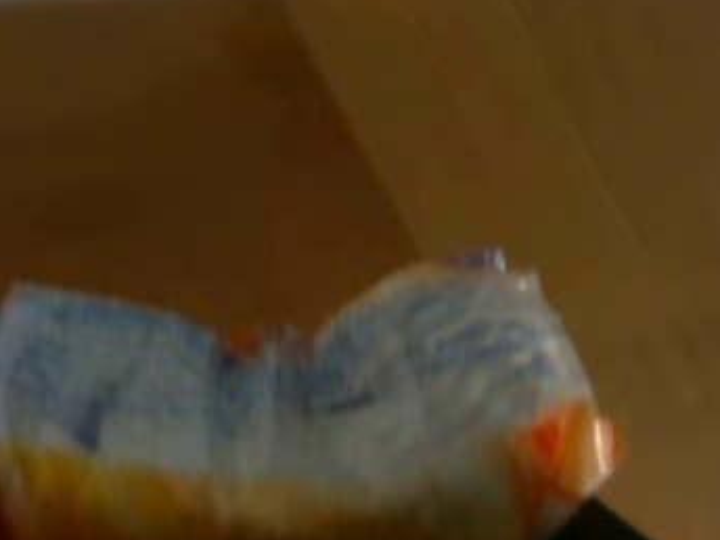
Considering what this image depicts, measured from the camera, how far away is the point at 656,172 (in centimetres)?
51.7

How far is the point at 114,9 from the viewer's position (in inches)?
18.16

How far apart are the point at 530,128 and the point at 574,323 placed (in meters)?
0.165

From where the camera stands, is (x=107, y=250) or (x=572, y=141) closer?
(x=107, y=250)

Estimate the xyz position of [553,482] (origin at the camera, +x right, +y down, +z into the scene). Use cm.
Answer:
(1.9, 2.1, 7.3)

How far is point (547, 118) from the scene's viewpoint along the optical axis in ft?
1.771

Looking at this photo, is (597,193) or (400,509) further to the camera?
(597,193)

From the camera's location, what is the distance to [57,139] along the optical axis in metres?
0.388

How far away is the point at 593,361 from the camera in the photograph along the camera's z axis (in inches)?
23.49

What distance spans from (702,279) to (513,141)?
16.7 centimetres

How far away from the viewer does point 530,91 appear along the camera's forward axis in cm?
53.7

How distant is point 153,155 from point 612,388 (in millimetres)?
413

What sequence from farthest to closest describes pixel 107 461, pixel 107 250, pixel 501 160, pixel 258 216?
pixel 501 160 > pixel 258 216 > pixel 107 250 > pixel 107 461

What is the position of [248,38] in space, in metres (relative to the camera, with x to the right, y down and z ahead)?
(-0.097, -0.201, 0.572)

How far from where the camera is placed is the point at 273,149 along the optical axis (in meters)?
0.541

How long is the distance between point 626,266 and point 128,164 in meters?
0.380

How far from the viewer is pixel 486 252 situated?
60.6 centimetres

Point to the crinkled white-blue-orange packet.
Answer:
(264, 421)
